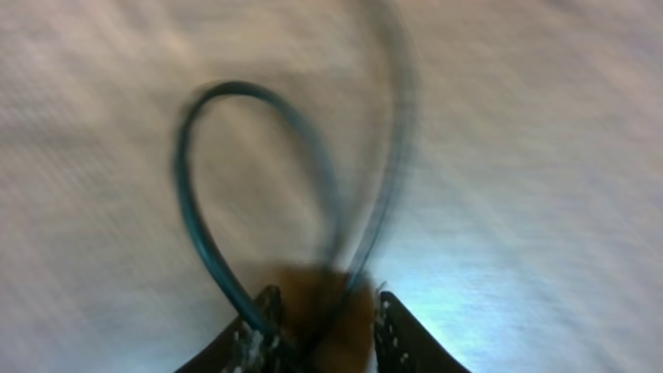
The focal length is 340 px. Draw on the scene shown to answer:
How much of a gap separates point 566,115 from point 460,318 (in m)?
0.077

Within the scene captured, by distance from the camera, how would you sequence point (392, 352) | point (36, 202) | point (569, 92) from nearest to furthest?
point (392, 352) → point (36, 202) → point (569, 92)

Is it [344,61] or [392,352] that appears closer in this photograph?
[392,352]

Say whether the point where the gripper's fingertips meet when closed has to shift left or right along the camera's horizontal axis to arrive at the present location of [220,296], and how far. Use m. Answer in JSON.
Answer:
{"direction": "left", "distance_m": 0.031}

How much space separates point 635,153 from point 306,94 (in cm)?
11.4

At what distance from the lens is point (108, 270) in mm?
94

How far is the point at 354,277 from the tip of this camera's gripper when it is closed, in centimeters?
1.1

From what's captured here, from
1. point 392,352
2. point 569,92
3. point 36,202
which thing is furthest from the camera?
point 569,92

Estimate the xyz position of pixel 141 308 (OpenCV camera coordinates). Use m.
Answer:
(-0.054, 0.034, 0.094)

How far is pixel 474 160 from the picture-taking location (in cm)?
10.9

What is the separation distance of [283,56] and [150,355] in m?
0.096

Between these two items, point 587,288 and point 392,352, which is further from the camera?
point 587,288

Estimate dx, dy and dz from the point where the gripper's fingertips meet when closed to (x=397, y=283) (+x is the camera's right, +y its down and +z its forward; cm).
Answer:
(2.0, -0.5, 0.6)

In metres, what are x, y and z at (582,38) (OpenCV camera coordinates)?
(0.089, -0.053, 0.119)

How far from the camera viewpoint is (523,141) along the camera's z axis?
0.366 feet

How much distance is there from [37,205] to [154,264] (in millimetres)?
37

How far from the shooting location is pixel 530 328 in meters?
0.103

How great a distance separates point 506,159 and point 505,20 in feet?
0.164

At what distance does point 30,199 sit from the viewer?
95mm

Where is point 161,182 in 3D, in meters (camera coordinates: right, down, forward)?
(-0.050, -0.001, 0.099)

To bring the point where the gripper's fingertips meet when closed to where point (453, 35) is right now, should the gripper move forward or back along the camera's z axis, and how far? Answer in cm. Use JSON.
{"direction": "forward", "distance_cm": 1.9}

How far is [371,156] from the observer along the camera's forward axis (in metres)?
0.106

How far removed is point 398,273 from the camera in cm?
10.2

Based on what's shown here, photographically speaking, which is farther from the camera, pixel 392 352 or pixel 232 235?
pixel 232 235

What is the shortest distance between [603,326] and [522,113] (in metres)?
0.073

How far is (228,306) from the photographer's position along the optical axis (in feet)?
0.315

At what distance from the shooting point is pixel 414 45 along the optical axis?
11.2 centimetres
